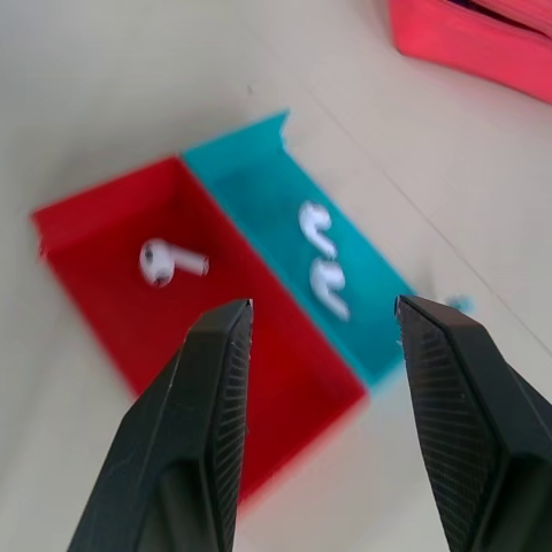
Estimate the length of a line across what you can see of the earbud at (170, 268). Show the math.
Physical size ≈ 2.1 cm
Edge pixels: (165, 284), (179, 247)
Size in pixels = sqrt((179 - 165)^2 + (284 - 247)^2) = 40 px
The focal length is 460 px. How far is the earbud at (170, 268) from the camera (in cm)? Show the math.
Distance from the camera = focal length * physical size / size in pixels = 460 * 2.1 / 40 = 24.1 cm
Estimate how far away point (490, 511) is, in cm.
6.2
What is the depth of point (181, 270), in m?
0.245
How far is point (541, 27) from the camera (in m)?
0.391
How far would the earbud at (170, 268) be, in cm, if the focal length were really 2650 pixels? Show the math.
Distance from the camera = focal length * physical size / size in pixels = 2650 * 2.1 / 40 = 139.1 cm
